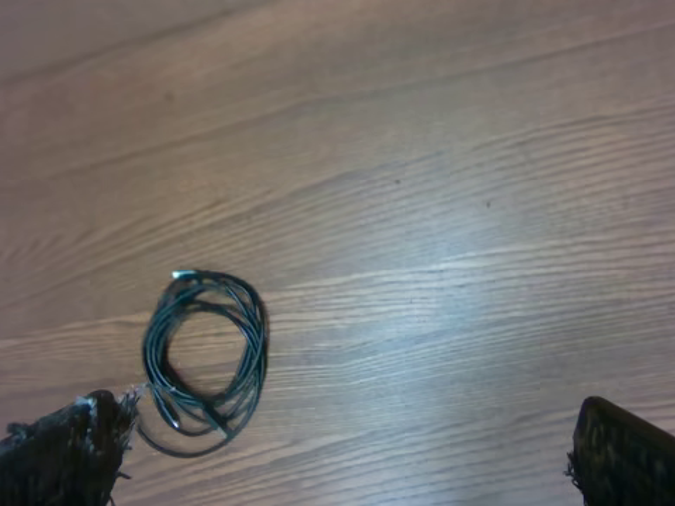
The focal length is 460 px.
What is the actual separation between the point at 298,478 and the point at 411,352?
0.177 metres

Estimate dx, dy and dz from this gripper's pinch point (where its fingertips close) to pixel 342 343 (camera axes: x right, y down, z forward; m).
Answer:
(0.002, 0.063, 0.395)

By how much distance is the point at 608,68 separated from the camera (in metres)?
0.470

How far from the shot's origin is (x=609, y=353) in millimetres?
423

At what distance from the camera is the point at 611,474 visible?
3.17 inches

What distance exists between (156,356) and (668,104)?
0.612m

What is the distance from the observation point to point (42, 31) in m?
0.606

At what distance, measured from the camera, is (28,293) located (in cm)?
60.5

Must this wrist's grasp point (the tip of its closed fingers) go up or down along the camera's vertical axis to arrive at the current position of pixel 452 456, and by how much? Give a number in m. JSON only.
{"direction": "down", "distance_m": 0.165}

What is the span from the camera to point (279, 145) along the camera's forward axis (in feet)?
1.810

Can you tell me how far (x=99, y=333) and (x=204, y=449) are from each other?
19.6 cm

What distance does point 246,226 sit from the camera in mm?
543

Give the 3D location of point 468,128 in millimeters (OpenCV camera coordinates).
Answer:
(145, -137, 497)

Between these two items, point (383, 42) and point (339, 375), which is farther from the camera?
point (383, 42)

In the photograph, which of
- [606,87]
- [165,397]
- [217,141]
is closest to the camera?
[606,87]

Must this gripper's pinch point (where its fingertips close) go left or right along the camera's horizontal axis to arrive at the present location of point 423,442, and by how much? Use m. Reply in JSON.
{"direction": "right", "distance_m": 0.083}

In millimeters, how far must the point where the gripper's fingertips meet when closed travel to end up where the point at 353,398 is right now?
400

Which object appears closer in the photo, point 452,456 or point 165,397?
point 452,456

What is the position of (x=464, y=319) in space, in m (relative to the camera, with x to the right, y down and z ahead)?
(0.130, 0.068, 0.462)

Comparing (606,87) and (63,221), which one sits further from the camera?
(63,221)

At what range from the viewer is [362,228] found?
19.95 inches

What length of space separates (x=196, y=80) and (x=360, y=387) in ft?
1.438

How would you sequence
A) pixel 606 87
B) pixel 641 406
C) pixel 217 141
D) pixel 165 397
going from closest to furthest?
pixel 641 406 < pixel 606 87 < pixel 165 397 < pixel 217 141

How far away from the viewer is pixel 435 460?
0.446 meters

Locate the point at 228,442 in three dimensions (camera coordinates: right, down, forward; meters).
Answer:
(-0.118, 0.205, 0.500)

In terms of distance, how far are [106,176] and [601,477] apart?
25.51 inches

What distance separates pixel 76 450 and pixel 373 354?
1.367 ft
